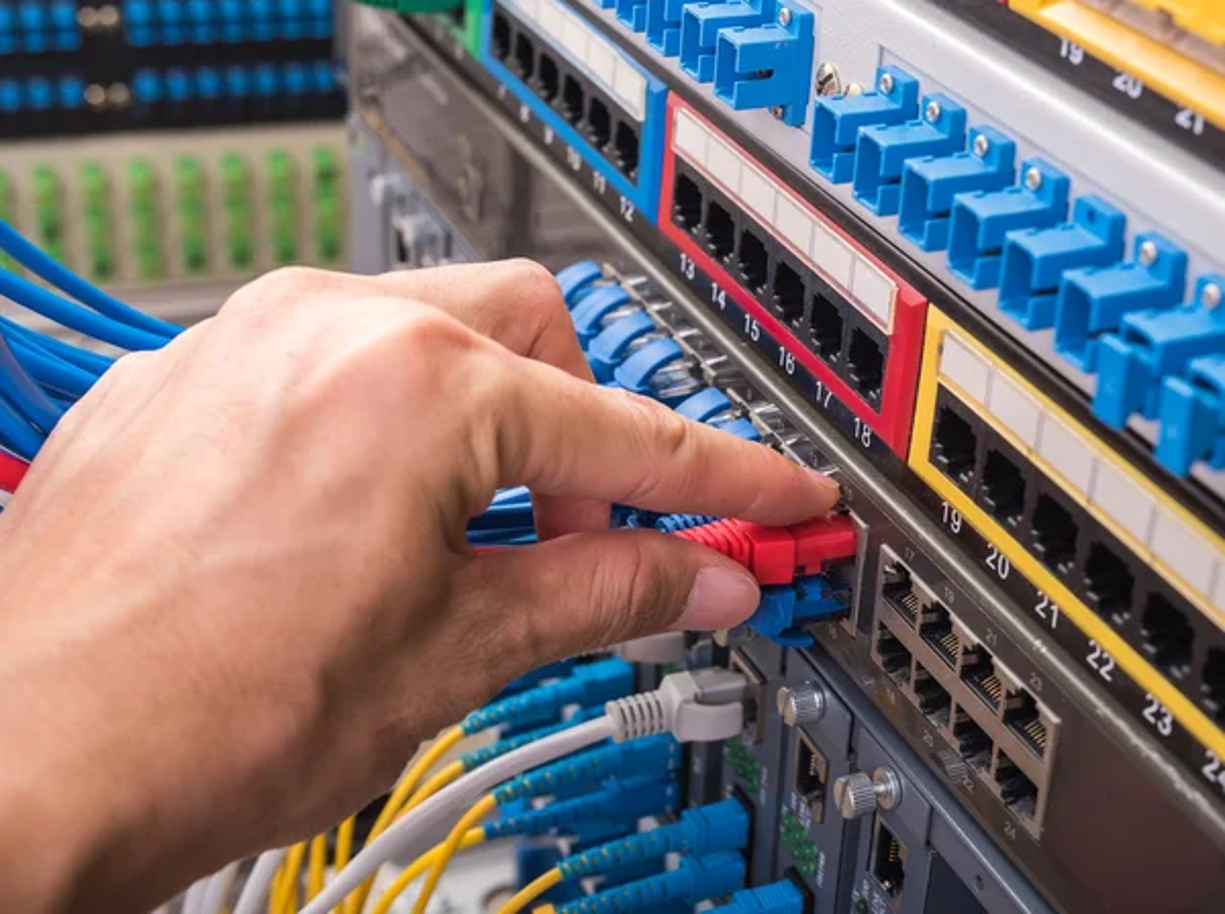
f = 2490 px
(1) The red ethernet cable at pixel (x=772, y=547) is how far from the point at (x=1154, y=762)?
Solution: 9.1 cm
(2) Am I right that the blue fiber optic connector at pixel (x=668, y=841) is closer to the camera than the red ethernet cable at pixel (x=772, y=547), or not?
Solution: nope
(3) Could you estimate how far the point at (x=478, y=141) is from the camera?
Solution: 65.2 cm
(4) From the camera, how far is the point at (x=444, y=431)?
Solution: 40.6 cm
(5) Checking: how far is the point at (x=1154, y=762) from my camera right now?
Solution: 40.6 cm
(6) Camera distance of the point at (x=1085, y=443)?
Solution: 40.8 cm
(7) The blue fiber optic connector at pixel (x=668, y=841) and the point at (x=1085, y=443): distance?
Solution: 17.7 cm
